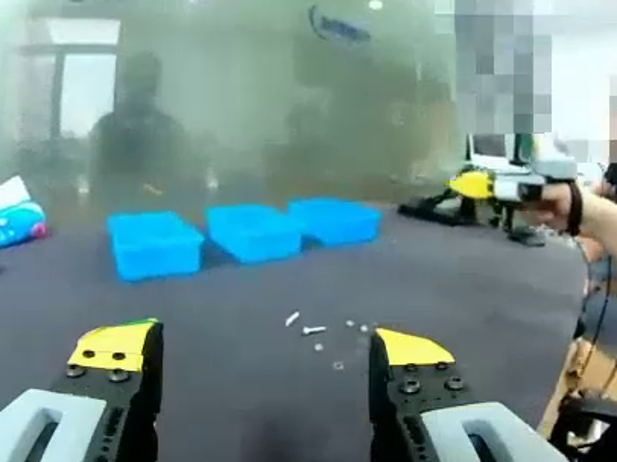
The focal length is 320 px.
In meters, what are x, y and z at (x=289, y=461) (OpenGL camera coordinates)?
(-0.007, -0.147, -0.166)

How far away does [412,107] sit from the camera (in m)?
1.047

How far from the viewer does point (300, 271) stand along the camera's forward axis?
468 millimetres

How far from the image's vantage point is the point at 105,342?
0.073 metres

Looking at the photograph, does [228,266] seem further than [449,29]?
No

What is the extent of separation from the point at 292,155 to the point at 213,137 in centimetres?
21.8

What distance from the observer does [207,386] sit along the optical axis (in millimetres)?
226

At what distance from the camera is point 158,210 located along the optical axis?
64.5 centimetres

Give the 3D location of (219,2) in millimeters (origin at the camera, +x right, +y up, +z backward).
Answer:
(-191, 518, -579)

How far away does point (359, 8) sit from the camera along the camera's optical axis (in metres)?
0.811

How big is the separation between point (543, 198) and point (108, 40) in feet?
2.582

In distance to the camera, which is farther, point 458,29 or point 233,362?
point 458,29

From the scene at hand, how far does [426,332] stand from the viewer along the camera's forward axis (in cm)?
32.2

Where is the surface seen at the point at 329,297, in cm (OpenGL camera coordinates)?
(2.6, -8.2, -39.6)

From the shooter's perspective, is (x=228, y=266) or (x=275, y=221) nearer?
(x=228, y=266)

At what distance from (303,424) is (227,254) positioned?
351 mm

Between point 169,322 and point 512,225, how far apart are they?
2.628ft

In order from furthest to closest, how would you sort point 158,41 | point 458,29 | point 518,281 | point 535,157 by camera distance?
point 458,29 > point 158,41 > point 518,281 > point 535,157

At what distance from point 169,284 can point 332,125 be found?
2.118 ft

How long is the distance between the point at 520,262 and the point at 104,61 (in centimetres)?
90.5

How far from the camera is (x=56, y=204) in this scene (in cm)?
50.6

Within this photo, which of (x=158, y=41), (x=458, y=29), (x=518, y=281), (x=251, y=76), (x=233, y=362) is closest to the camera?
(x=233, y=362)

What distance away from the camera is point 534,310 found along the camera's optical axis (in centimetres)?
34.7
